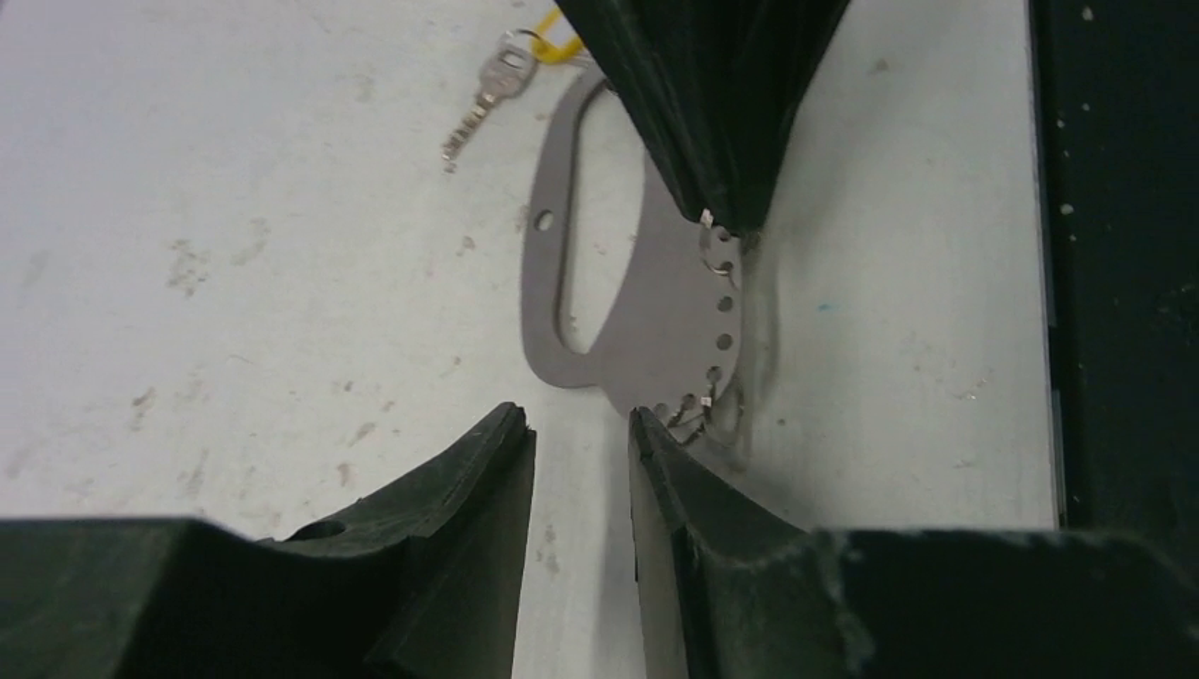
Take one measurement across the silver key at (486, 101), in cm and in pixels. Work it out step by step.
True size ≈ 5.5 cm
Edge pixels: (445, 162), (522, 50)
Size in pixels = √((522 − 445)² + (162 − 50)²) = 136 px
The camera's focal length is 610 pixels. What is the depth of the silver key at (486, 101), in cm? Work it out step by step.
Depth = focal length × true size ÷ size in pixels = 610 × 5.5 ÷ 136 = 24.7 cm
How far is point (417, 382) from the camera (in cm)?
22.1
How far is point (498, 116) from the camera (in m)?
0.241
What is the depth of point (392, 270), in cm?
24.1
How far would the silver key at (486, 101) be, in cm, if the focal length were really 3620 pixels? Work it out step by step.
Depth = focal length × true size ÷ size in pixels = 3620 × 5.5 ÷ 136 = 146.4 cm
